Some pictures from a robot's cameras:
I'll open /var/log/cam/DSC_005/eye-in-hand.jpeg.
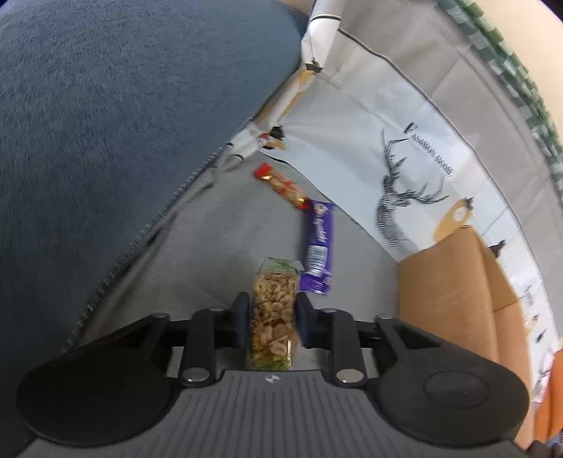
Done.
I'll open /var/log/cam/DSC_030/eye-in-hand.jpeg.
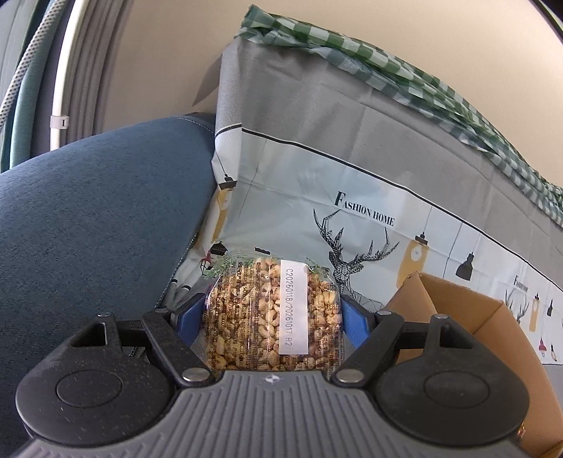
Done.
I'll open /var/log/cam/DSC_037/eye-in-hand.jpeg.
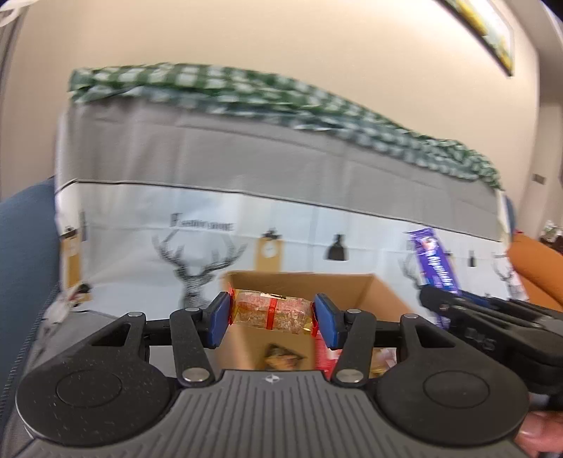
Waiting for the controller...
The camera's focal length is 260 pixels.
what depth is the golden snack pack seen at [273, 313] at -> About 13.3 cm.
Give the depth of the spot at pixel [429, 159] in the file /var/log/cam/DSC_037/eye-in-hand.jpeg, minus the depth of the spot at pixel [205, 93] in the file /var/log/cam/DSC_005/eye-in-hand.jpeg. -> 58.4 cm.
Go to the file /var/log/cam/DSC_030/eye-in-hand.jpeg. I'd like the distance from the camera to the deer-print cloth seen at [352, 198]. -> About 48.2 cm.
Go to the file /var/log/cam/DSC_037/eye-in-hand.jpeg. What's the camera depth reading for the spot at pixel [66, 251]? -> About 34.3 cm.
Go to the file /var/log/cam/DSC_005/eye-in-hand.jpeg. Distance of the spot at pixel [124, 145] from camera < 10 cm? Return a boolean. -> True
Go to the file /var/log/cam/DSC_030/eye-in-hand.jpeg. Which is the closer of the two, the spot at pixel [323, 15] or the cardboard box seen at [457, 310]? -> The cardboard box seen at [457, 310].
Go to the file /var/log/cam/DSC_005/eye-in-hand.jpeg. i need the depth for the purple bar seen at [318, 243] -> About 26.3 cm.
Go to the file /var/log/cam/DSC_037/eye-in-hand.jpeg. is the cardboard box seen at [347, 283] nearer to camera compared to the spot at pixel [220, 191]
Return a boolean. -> True
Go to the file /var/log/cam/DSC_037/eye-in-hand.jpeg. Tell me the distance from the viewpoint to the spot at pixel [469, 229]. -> About 79.4 cm.
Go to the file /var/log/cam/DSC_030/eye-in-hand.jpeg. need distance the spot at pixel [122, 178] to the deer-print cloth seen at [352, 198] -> About 40.0 cm.
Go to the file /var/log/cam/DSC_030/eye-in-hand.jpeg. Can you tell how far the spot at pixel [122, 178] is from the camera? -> About 20.2 cm.
